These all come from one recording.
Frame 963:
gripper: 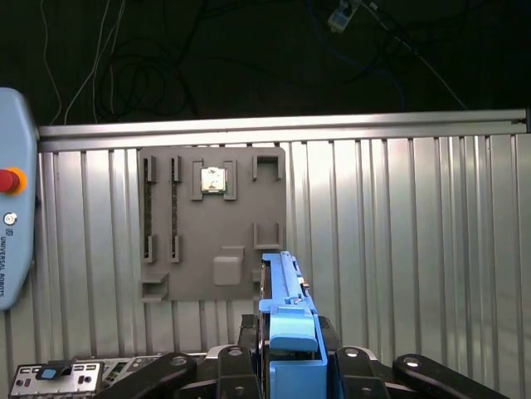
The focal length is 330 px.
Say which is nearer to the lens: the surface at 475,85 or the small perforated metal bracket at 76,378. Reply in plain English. I'd say the small perforated metal bracket at 76,378.
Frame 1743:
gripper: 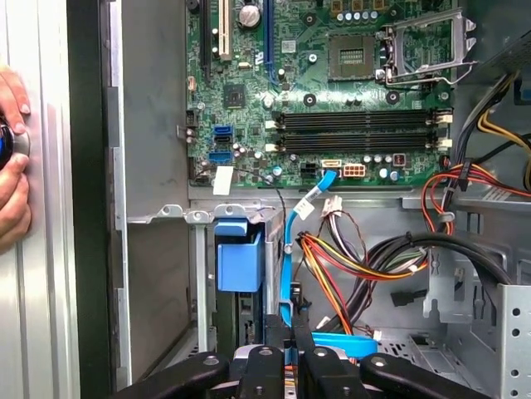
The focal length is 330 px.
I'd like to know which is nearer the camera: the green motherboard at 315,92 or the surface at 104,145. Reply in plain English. The surface at 104,145 is the nearer one.
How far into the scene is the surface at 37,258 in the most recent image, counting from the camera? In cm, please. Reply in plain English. Approximately 37.4 centimetres.
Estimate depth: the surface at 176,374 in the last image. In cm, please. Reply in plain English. About 10.0 centimetres from the camera.
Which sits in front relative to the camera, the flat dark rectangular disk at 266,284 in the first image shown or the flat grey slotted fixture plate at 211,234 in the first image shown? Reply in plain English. Should be the flat dark rectangular disk.
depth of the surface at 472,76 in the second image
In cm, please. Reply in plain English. 28.0 centimetres, roughly.
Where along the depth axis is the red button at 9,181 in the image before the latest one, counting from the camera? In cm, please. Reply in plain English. Somewhere near 41.0 centimetres.
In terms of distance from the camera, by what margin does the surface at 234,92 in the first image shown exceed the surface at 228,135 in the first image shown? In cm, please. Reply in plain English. Roughly 82.2 centimetres.
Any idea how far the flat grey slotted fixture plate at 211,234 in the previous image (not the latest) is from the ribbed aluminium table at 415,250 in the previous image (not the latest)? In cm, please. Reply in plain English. Best guess: 29.9 centimetres.
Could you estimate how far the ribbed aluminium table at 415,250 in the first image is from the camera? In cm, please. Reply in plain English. Maybe 48.3 centimetres.
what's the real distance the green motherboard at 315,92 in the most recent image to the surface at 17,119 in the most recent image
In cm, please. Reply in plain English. Just about 32.2 centimetres.
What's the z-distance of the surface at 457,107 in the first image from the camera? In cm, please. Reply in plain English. Depth: 134.0 centimetres.
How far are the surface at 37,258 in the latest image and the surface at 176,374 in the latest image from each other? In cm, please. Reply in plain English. Somewhere around 36.1 centimetres.
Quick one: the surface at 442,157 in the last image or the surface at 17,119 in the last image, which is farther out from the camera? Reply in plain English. The surface at 17,119 in the last image.
